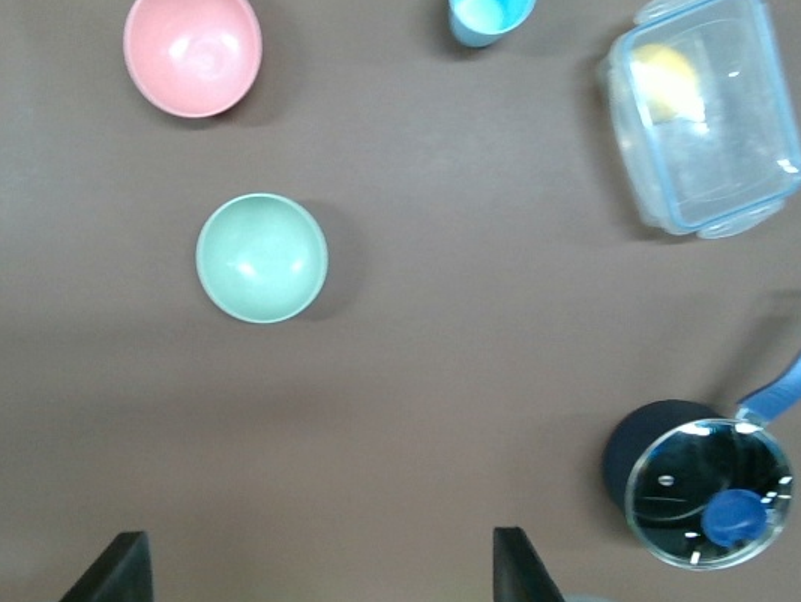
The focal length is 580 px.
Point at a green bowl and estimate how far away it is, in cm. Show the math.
Position in the image: (260, 251)
Opposite edges: (197, 258), (327, 258)
Apparent span = 327 - 197 = 130 px
Physical span ≈ 14.0 cm
Distance = focal length × physical span / apparent span = 580 × 14.0 / 130 = 62.5 cm
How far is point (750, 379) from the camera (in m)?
0.67
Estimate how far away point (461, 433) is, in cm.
69.3
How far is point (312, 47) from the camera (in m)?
0.62
